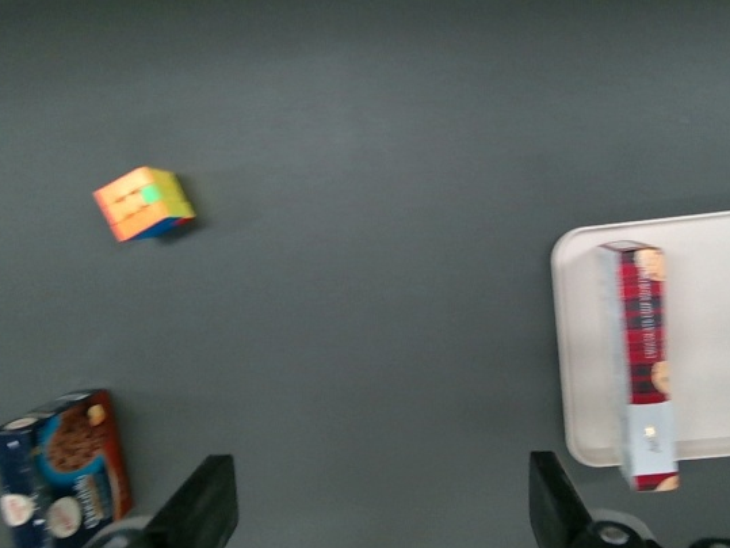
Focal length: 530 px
### Suppose two grippers wait at opposite side edges of the image. Which one, right or left, has the longer reach to the colourful cube at [144, 202]?
right

### In a per-half count of items, which half's total, left or right, does the dark-blue cookie box at [57, 475] add to?
left

